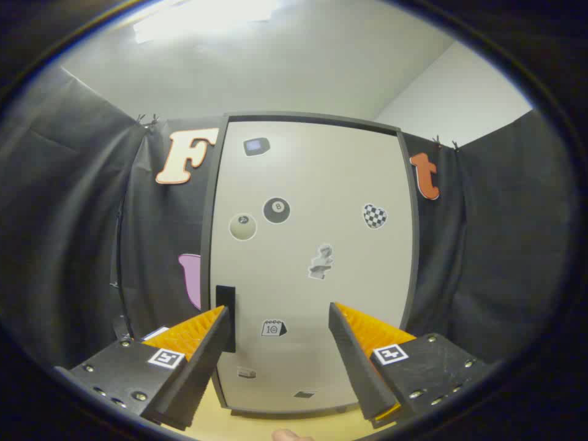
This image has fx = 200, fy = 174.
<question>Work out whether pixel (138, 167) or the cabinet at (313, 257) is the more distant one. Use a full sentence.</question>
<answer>Of pixel (138, 167) and the cabinet at (313, 257), the more remote from the camera is pixel (138, 167).</answer>
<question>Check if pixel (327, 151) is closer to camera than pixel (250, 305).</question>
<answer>Nope.</answer>
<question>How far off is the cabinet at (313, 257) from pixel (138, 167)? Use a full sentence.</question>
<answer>Measured point to point, pixel (138, 167) and the cabinet at (313, 257) are 0.886 m apart.</answer>
